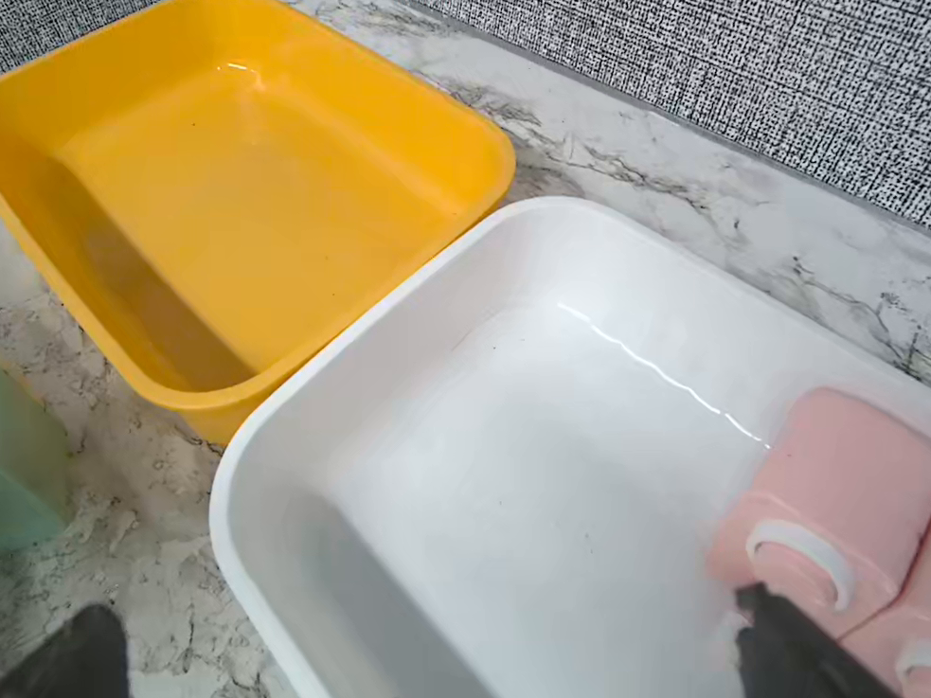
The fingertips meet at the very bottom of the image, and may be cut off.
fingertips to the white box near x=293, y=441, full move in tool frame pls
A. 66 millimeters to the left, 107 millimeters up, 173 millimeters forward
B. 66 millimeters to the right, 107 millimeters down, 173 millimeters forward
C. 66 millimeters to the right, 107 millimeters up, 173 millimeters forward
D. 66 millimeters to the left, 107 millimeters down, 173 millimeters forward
D
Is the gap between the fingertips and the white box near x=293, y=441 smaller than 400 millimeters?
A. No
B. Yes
B
